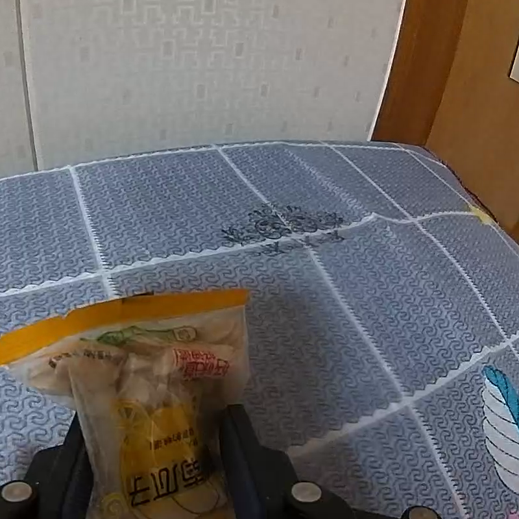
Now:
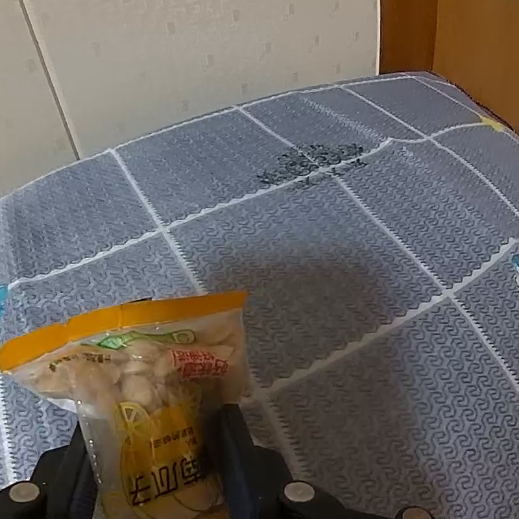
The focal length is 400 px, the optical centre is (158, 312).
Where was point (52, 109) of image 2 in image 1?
[20, 109]
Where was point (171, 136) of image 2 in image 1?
[138, 165]
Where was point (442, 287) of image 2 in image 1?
[402, 393]
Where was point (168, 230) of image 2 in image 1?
[110, 275]
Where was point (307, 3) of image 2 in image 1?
[317, 53]
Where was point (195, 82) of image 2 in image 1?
[178, 111]
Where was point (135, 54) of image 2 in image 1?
[121, 69]
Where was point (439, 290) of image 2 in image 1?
[399, 397]
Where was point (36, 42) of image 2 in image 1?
[21, 33]
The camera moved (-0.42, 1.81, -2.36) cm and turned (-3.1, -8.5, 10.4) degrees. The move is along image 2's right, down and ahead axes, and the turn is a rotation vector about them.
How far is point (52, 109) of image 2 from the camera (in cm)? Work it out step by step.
In image 1: (20, 109)
Lens distortion: too large to triangulate
Depth by eye ≈ 27.6 cm
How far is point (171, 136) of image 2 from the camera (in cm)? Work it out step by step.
In image 1: (138, 165)
Lens distortion: too large to triangulate
Depth by eye ≈ 26.9 cm
